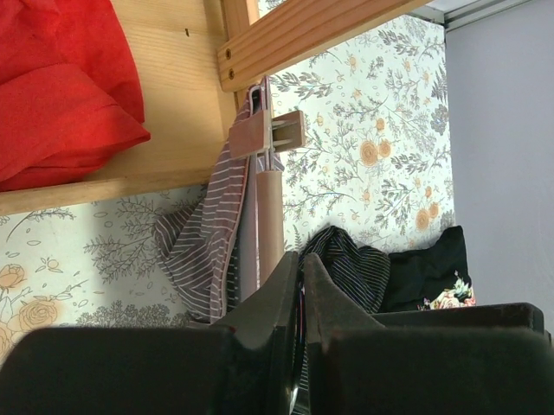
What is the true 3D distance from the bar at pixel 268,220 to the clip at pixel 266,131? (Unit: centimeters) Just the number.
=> 4.9
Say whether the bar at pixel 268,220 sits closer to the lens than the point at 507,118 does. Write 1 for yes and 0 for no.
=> 1
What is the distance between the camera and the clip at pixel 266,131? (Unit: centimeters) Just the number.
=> 20.5
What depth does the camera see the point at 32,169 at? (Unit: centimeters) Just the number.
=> 29.9
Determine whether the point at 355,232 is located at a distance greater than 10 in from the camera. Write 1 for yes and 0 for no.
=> 1
